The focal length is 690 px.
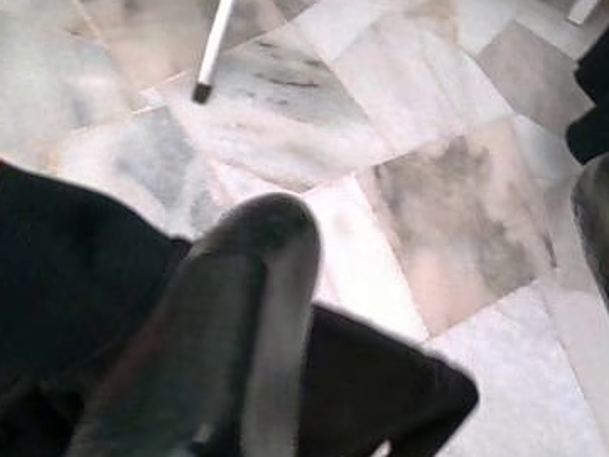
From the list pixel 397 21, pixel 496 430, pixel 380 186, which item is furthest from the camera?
pixel 397 21

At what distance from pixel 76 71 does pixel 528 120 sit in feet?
2.66

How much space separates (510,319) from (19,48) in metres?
0.88

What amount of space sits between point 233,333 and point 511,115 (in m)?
1.32

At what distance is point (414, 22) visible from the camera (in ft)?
4.48

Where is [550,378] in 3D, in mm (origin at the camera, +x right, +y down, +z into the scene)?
(381, 232, 1014)

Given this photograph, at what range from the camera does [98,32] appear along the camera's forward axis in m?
1.18

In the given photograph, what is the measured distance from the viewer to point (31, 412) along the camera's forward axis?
0.18m

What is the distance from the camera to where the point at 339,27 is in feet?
4.30

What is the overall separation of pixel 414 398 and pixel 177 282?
0.18 metres

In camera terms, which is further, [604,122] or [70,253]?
[604,122]

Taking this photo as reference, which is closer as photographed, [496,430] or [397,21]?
[496,430]

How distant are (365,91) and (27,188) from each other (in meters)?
1.10

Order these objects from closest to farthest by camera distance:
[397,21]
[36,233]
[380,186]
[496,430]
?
[36,233] → [496,430] → [380,186] → [397,21]

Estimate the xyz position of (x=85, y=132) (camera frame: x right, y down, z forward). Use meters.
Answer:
(-0.326, -0.144, 1.073)

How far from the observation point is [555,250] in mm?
1144

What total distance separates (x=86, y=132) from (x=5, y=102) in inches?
4.89

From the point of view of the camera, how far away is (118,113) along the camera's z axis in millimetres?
1101

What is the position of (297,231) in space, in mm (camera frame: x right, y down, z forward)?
(-1, 0, 90)

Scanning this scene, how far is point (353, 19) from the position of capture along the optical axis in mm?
1329

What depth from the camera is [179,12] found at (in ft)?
4.06

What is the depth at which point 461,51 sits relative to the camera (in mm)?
1355

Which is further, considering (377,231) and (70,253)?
(377,231)
